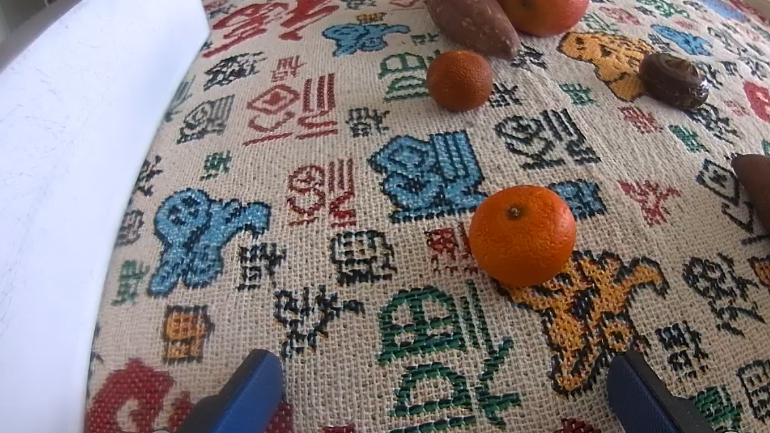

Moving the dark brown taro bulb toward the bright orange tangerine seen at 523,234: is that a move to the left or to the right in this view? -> left
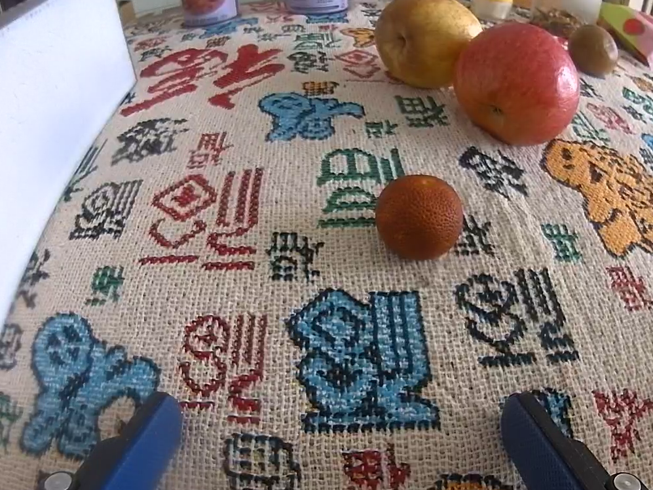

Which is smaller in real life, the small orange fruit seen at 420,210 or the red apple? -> the small orange fruit
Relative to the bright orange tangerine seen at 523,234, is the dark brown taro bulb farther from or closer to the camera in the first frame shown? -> farther
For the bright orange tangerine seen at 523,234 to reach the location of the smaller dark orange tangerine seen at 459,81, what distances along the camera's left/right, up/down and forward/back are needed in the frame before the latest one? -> 1.5 cm to the left, then 7.0 cm up, then 5.5 cm forward
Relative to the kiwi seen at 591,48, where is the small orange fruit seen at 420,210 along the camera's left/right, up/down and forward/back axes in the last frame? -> 19.2 cm to the left, then 18.0 cm down, then 12.4 cm back
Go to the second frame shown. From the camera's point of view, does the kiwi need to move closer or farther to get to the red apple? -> closer
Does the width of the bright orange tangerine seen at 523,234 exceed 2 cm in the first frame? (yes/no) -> yes
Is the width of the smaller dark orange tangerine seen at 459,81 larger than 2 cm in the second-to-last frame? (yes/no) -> yes
